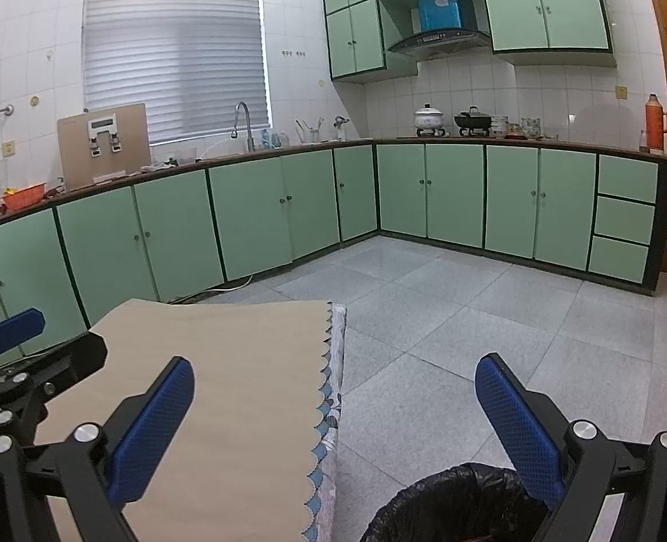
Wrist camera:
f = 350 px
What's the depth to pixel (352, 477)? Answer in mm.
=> around 843 mm
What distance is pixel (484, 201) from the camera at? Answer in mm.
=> around 2105 mm
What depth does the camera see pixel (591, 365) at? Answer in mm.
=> around 1083 mm
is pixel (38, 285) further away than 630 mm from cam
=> yes
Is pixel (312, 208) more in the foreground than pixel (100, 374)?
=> no
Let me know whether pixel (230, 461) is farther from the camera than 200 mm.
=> yes
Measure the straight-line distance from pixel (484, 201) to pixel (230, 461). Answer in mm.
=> around 2174 mm
